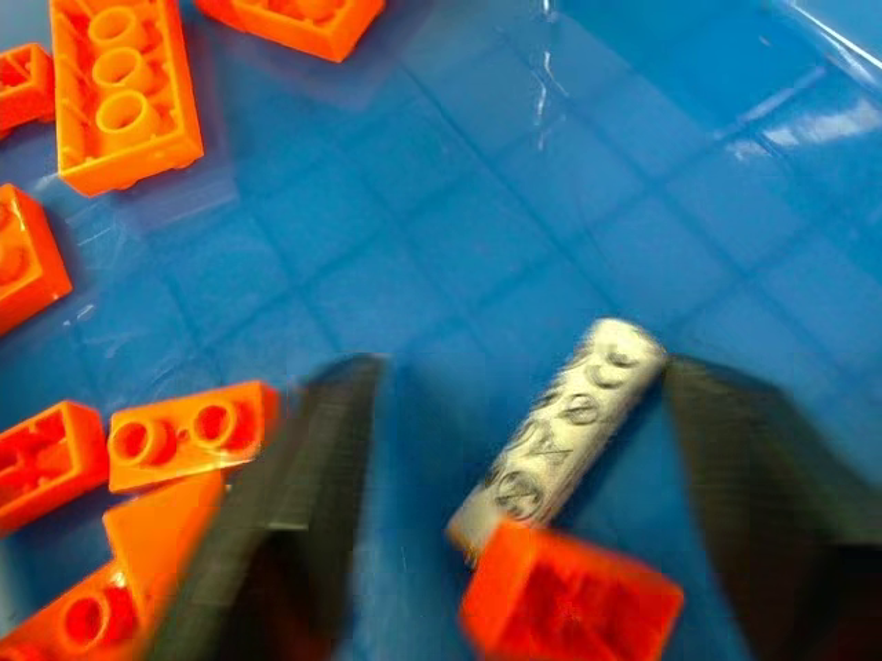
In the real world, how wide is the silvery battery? ~1.3 cm.
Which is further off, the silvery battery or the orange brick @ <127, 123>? The orange brick.
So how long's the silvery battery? ~5.1 cm.
